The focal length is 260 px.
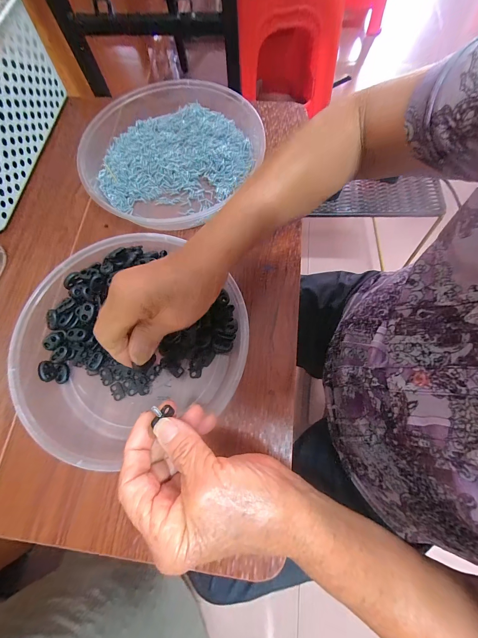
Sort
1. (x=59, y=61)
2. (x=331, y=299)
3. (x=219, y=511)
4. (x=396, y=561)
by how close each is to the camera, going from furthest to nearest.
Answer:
(x=59, y=61) > (x=331, y=299) > (x=396, y=561) > (x=219, y=511)

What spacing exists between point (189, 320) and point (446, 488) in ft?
0.78

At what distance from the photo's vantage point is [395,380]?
0.752ft

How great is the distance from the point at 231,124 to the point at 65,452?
17.84 inches

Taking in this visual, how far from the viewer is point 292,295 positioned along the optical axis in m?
0.31

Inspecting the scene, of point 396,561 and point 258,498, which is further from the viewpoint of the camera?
point 396,561

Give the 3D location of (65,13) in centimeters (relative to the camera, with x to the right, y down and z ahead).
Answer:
(-36.9, -64.8, 55.3)

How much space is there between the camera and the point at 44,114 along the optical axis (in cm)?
38.4

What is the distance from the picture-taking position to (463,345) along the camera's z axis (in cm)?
19.8

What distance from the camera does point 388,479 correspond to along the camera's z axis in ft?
0.88

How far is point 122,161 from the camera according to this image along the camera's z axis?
362 mm

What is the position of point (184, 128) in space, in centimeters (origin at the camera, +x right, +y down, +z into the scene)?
(-8.1, -28.2, 38.6)

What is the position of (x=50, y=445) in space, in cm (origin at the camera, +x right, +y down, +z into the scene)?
(-16.4, 11.0, 22.6)

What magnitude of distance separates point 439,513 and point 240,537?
0.708 feet

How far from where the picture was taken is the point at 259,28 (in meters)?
0.84

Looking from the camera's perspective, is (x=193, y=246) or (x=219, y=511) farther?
(x=193, y=246)

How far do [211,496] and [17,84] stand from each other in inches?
20.64

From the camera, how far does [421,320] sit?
0.723ft

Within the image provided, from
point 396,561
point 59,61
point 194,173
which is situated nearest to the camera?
point 396,561

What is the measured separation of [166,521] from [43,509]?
0.659ft

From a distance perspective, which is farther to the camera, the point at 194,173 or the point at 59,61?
the point at 59,61

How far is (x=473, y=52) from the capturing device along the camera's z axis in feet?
0.55

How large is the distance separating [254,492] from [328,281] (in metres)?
0.34
